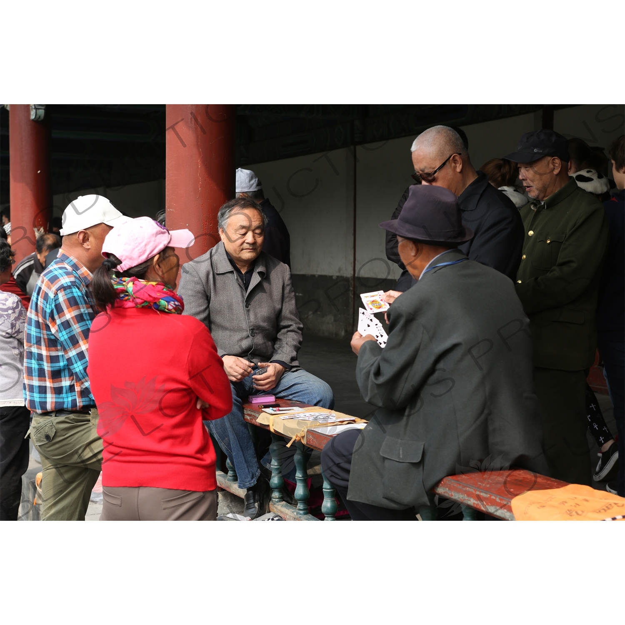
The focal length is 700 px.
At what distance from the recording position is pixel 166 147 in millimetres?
4113

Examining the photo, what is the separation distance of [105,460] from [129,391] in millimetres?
292

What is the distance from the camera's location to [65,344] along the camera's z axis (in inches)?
105

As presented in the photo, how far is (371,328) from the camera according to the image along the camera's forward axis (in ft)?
8.34

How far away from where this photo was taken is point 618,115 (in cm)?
633

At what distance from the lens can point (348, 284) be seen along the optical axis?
35.3 ft

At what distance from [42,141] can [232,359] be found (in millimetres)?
6515

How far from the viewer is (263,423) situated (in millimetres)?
3246

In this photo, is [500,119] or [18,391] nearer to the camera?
[18,391]

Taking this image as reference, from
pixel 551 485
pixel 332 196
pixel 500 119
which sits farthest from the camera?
pixel 332 196

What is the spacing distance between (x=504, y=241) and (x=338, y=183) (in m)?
8.27

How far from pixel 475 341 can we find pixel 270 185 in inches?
454

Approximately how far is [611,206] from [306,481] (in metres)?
1.96

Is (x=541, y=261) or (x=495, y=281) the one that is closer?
(x=495, y=281)

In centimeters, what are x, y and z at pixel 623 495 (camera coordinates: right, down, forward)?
(148, 87, 334)

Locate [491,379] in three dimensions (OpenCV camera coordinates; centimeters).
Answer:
(52, 20, 206)

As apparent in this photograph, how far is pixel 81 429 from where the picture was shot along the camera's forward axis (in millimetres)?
2760

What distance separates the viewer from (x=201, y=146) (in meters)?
4.04

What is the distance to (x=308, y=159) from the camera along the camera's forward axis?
464 inches

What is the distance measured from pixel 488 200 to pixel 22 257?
721 cm

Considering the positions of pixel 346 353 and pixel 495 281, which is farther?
pixel 346 353

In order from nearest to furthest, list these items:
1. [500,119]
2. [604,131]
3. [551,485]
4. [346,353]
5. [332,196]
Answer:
[551,485] → [604,131] → [500,119] → [346,353] → [332,196]

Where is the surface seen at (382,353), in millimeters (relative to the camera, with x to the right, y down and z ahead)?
(212, 125, 2121)
